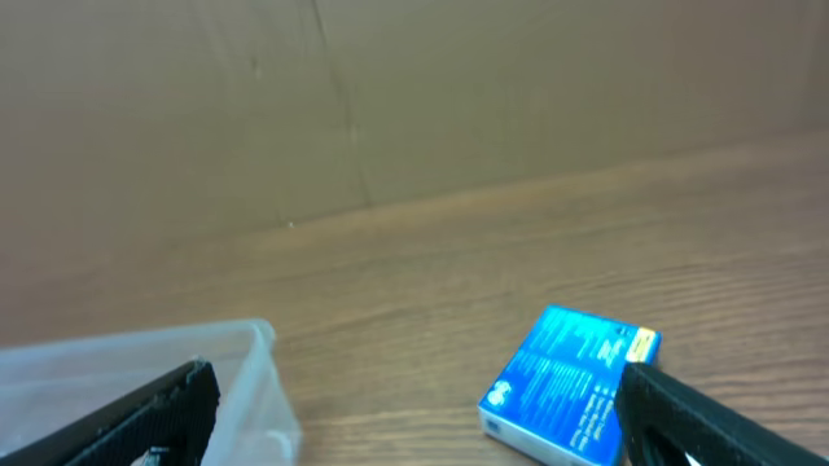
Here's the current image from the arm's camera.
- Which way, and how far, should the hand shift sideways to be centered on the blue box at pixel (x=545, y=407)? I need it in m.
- 0.083m to the right
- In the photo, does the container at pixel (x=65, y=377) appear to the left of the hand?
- Yes
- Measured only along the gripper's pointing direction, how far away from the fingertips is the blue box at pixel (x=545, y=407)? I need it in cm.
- 11.9cm
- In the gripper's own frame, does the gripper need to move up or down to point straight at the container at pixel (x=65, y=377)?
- Down
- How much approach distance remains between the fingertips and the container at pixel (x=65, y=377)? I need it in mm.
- 177mm
